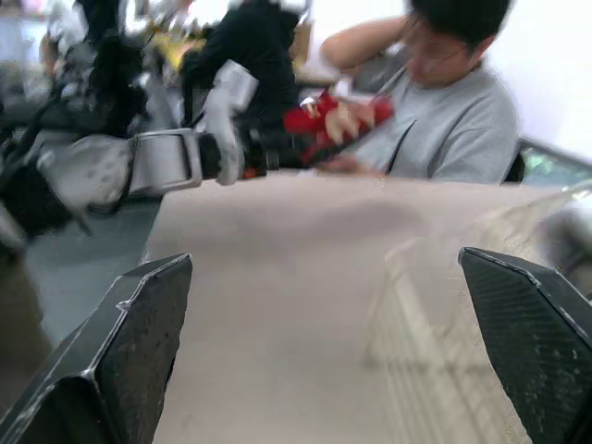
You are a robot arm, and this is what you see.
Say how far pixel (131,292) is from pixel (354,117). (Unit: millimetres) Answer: 366 mm
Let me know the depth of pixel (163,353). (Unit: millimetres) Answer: 79 mm
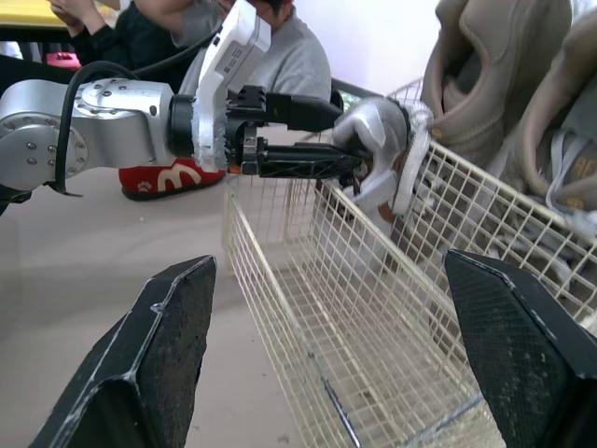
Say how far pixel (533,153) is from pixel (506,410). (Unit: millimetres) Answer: 182 mm
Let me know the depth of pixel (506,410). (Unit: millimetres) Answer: 72 mm
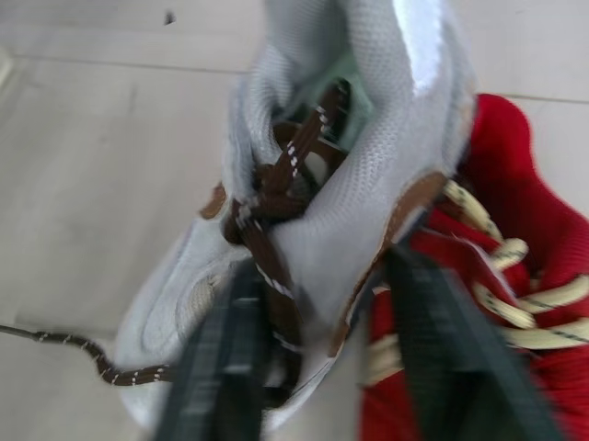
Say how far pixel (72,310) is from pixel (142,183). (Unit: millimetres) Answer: 60 mm
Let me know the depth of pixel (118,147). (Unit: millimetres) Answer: 168 mm
